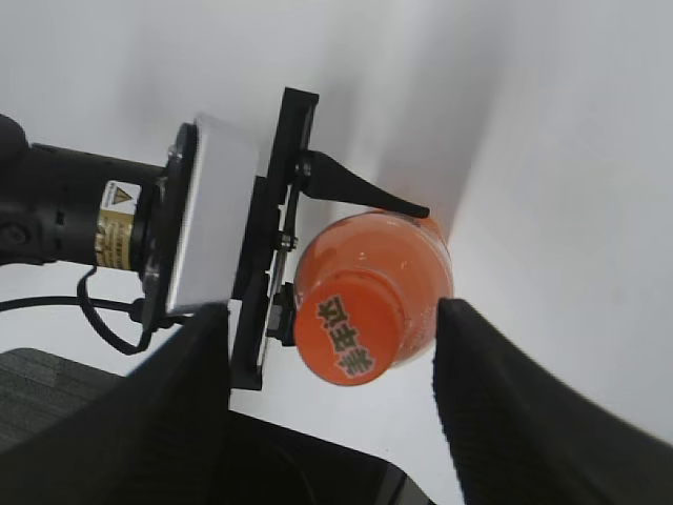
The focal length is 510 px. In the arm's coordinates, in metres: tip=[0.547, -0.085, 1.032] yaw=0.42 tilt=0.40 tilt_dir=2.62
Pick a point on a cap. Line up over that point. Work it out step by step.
Cap: pixel (347, 335)
Spot straight below the gripper: (349, 319)
Offset right in the picture ≈ -0.001 m
Offset up in the picture ≈ -0.004 m
Picture right, in the arm's axes = (cos(yaw), sin(yaw)) = (cos(0.42), sin(0.42)) = (0.913, 0.408)
Picture up, in the arm's axes = (-sin(yaw), cos(yaw)) = (-0.408, 0.913)
Move = offset right · picture right + offset up · picture up = -0.001 · (0.913, 0.408) + (-0.004) · (-0.408, 0.913) = (0.001, -0.004) m
Target = tip + move = (0.547, -0.085) + (0.001, -0.004) = (0.548, -0.089) m
Length of the move = √(0.001² + (-0.004)²) = 0.004 m
Lined up before moving (within 0.02 m)? 0.004 < 0.02, so yes
